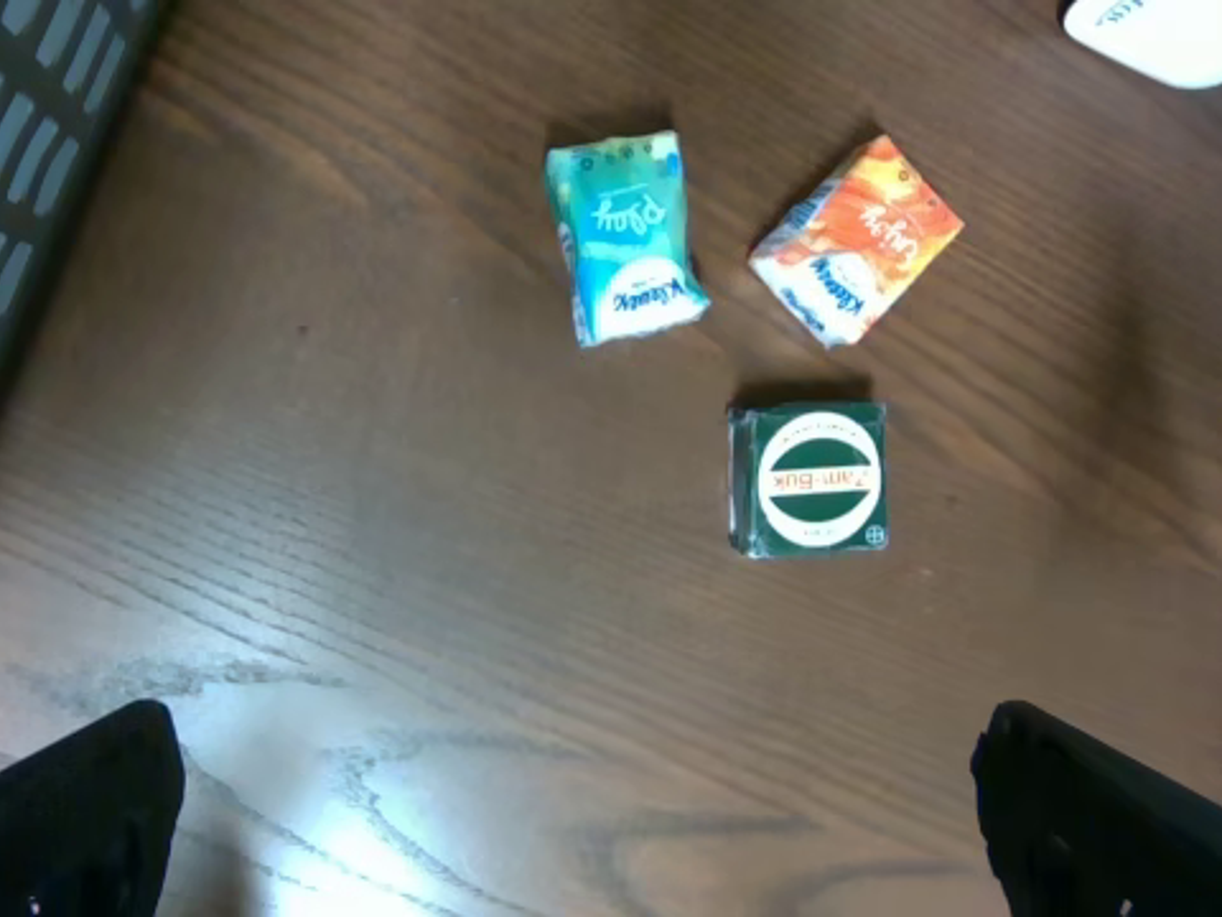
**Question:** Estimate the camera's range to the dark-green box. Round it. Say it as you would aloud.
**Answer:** thirteen inches

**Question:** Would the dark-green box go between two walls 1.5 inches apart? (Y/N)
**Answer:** N

